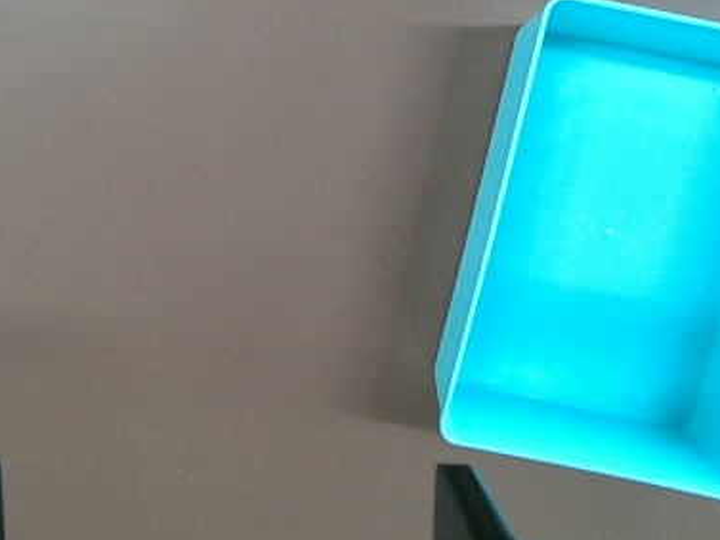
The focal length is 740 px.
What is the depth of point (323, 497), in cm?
65.2
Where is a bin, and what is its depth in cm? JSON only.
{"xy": [594, 428], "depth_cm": 58.6}
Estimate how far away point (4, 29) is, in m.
0.604
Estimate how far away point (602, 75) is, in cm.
58.1
